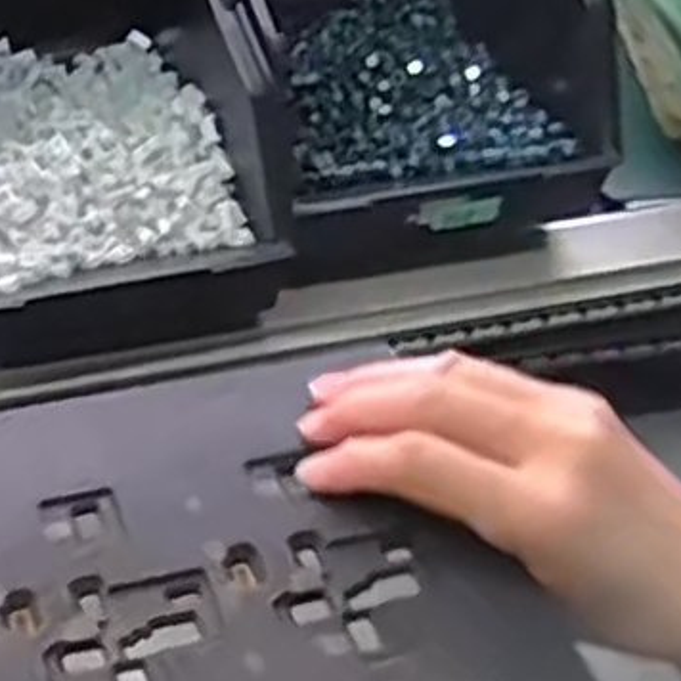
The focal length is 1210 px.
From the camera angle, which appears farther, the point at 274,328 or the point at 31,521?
the point at 274,328

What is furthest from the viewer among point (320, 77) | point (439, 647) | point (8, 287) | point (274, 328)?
point (320, 77)

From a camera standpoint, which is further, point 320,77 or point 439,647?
point 320,77

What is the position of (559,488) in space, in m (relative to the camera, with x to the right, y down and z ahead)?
(0.064, 0.045, 0.368)

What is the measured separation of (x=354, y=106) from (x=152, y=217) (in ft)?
0.438

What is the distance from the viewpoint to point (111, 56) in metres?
0.637

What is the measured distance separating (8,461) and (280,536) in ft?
0.320

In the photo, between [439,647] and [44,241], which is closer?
[439,647]

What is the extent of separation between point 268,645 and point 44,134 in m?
0.288

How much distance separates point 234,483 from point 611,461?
12.0 cm

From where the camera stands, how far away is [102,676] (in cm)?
34.1

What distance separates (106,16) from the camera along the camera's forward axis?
641 mm

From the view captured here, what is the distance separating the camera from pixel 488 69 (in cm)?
62.3

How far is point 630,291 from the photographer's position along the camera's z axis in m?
0.604

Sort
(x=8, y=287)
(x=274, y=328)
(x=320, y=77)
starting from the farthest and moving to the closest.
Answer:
(x=320, y=77) → (x=274, y=328) → (x=8, y=287)

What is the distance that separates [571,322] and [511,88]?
0.117m

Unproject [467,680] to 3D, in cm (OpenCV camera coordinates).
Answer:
(3.7, 10.0, 35.4)

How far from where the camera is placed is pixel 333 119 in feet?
2.010

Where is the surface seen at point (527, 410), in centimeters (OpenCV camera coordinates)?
(5.7, 2.2, 38.7)

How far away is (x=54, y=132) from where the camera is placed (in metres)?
0.543

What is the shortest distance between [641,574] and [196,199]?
0.261 m

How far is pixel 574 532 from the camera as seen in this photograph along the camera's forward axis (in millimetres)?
371

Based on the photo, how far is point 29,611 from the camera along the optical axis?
35.4 centimetres
